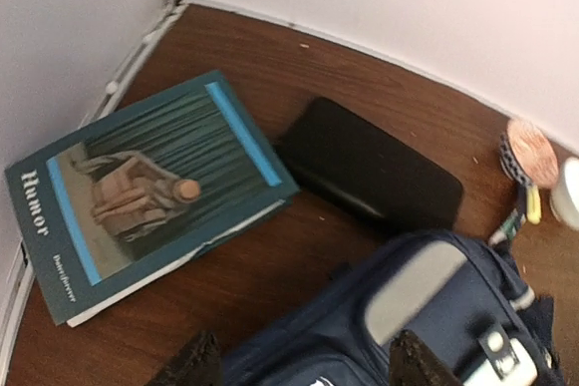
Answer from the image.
Figure out the distance from the fingertips to the teal book near <121, 201>.
[A] 0.145 m [B] 0.819 m [C] 0.258 m [D] 0.459 m
[C] 0.258 m
